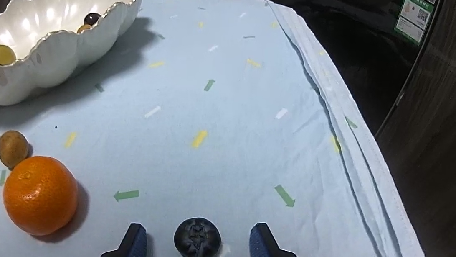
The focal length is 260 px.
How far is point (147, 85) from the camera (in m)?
0.212
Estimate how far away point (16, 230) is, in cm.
12.6
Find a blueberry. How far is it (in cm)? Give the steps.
Position in the image: (197, 240)
Edge pixels: (173, 238), (221, 242)
Span in pixels = √((221 − 173)² + (242 − 238)²) = 48 px
Actual span ≈ 2.3 cm
Depth = focal length × actual span / span in pixels = 260 × 2.3 / 48 = 12.5 cm
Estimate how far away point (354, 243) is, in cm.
11.7
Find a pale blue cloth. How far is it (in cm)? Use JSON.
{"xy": [236, 106], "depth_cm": 19.0}
